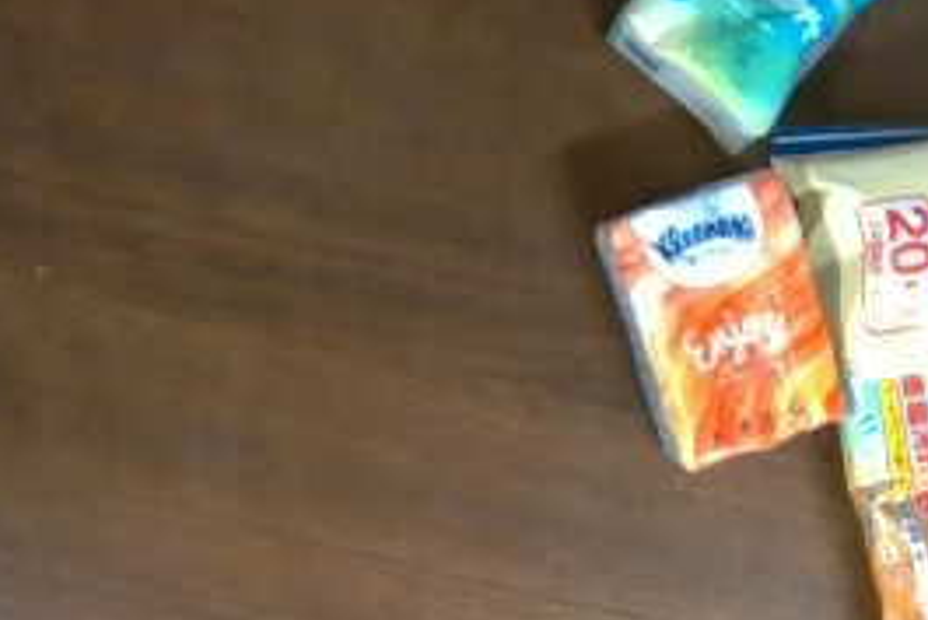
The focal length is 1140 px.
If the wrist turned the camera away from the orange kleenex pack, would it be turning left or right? left
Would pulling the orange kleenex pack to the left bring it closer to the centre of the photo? yes
